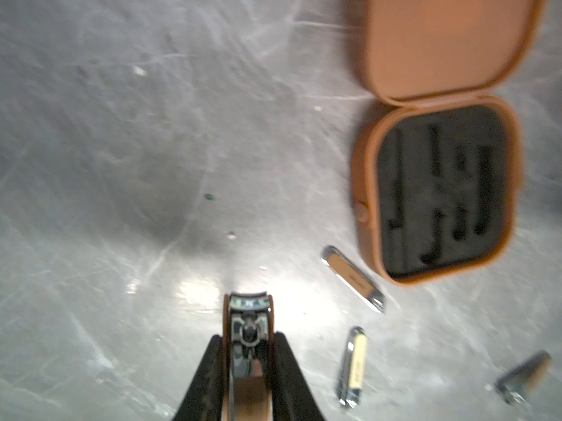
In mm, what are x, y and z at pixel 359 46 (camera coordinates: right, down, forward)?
(48, -97, 156)

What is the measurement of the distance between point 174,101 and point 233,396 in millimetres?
139

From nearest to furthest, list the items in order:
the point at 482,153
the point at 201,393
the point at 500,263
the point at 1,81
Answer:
the point at 201,393 → the point at 1,81 → the point at 482,153 → the point at 500,263

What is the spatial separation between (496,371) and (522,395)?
0.040 meters

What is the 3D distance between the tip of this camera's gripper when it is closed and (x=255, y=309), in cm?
1.7

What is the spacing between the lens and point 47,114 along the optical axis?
0.376 ft

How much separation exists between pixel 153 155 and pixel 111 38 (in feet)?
0.203

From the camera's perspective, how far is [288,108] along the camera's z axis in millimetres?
150

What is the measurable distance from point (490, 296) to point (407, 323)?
77 millimetres

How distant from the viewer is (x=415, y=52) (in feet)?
0.486

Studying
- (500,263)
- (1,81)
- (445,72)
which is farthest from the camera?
(500,263)

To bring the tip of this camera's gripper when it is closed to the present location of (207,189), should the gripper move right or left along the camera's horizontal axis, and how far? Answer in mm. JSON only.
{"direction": "left", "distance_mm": 35}

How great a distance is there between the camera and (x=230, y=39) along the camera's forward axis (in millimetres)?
135

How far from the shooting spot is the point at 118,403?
0.148 m

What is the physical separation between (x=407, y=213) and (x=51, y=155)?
8.74 inches

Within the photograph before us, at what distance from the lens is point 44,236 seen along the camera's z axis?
12.2cm

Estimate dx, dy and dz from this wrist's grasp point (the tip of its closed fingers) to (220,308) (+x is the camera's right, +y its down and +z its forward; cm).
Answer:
(-3.1, 1.2, 6.3)

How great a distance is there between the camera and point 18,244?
4.66 inches

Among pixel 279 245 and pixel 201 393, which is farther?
pixel 279 245

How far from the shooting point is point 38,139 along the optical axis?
0.115 meters

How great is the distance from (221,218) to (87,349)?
0.386 feet

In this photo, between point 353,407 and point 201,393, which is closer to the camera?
point 201,393

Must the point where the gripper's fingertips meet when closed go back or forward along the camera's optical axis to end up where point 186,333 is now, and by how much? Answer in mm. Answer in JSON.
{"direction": "forward", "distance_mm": 59}

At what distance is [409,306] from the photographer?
0.649 ft

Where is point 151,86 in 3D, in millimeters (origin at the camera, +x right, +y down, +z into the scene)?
(-75, -67, 127)

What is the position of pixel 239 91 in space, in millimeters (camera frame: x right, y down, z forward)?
(-26, -67, 140)
